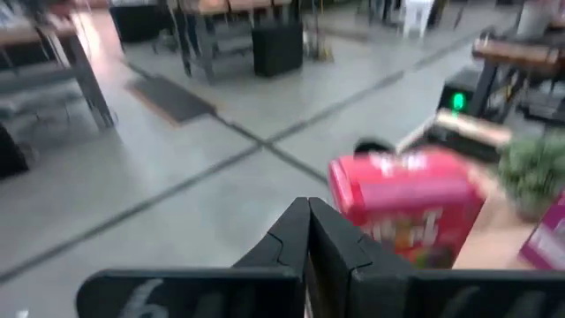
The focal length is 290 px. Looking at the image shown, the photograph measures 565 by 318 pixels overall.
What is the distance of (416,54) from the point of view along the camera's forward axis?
13.433 ft

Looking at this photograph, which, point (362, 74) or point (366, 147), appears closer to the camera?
point (366, 147)

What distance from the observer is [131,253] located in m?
1.479

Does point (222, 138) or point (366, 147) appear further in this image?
point (222, 138)

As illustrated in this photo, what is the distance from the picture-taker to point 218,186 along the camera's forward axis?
74.35 inches

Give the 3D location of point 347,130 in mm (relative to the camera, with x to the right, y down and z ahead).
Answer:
(534, -265, 2439)

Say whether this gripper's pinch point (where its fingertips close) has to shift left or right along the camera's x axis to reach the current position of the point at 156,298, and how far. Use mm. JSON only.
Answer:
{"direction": "left", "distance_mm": 26}

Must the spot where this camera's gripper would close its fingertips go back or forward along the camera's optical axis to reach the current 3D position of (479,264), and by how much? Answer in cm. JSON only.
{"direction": "forward", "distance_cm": 13.6}

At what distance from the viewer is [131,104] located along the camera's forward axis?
9.769 ft

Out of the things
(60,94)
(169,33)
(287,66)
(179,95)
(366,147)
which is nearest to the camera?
(366,147)

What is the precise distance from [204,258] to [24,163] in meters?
1.708

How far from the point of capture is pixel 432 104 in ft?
9.147

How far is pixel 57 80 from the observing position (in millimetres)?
2313

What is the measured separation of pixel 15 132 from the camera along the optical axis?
2.435 m

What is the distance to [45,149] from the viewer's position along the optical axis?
2325mm

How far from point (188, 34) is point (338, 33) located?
279.7cm

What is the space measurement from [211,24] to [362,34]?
2.980 meters

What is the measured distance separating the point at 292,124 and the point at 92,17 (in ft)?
12.254

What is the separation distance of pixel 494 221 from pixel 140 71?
4264 mm

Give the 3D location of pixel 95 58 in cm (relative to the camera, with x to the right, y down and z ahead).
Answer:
(-290.6, -158.1, 436.1)

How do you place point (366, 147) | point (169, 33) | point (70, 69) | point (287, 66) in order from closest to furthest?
point (366, 147), point (70, 69), point (287, 66), point (169, 33)

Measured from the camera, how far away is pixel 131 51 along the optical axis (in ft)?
15.182

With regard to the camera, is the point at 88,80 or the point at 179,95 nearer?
the point at 88,80

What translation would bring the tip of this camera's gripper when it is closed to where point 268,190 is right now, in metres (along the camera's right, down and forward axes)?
(-0.111, 0.166, 1.734)

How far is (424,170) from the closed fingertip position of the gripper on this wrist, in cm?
7.4

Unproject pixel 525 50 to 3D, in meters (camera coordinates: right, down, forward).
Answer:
(1.104, -0.506, 1.296)

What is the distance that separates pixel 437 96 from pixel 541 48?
1664mm
